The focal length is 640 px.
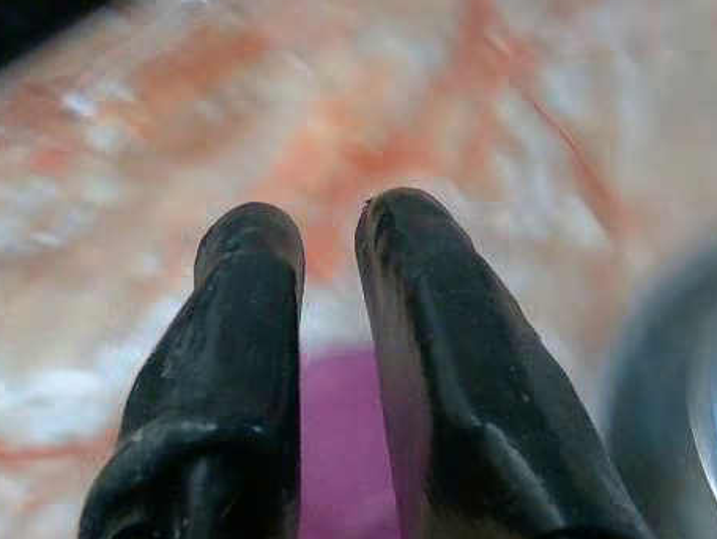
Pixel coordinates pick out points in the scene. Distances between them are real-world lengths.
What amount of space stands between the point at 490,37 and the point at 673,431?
0.952 feet

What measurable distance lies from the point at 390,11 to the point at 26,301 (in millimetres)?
318

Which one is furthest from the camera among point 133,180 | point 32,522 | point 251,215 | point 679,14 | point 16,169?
point 16,169

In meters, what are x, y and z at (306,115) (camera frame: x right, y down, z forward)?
(-0.033, -0.096, 0.397)

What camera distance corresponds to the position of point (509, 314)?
71mm

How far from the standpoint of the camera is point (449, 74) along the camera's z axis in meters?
0.382

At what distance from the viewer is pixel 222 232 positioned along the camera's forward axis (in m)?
0.090

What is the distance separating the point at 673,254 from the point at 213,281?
0.219 metres

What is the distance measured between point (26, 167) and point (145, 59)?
148 millimetres

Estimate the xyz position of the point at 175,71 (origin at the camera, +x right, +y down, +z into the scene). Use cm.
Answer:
(-14.9, -16.0, 50.3)

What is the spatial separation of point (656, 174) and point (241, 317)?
259mm

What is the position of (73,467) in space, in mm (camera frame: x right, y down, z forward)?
(-120, 83, 256)

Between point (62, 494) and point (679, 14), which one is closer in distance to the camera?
point (62, 494)

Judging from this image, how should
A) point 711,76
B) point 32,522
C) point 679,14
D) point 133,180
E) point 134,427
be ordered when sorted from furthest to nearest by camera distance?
point 133,180
point 679,14
point 711,76
point 32,522
point 134,427

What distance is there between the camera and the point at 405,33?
17.06 inches

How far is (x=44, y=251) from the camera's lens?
37.6 cm

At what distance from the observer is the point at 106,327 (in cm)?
31.1

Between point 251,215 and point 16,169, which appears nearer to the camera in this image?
point 251,215

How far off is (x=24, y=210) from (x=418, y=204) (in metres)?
0.403

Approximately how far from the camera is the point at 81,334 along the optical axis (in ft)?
1.026

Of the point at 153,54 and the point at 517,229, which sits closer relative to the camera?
the point at 517,229

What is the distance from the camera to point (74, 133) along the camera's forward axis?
478mm

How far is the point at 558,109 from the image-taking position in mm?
329
